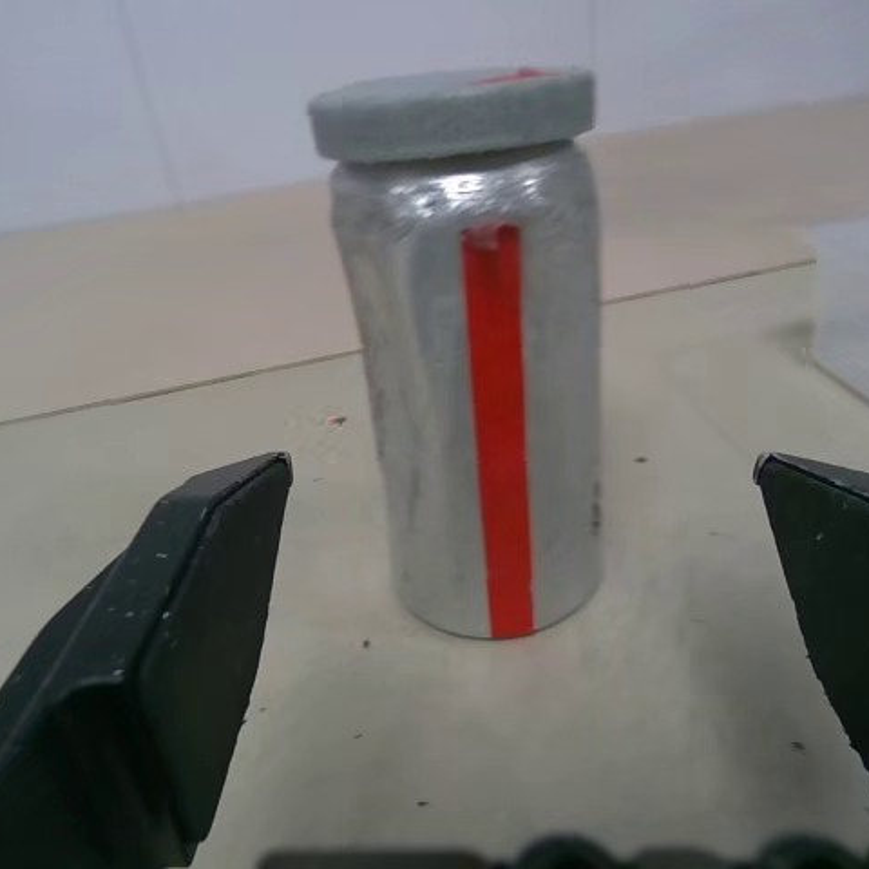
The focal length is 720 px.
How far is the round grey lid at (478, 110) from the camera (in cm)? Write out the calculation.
Real size ≈ 4.5 cm
Edges: (313, 126), (593, 100)
Size in the image = sqrt((593 - 313)^2 + (126 - 100)^2) = 281 px
Distance from the camera = focal length * real size / size in the image = 720 * 4.5 / 281 = 11.5 cm
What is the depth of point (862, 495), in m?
0.079
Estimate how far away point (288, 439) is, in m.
0.236
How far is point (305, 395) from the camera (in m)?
0.263
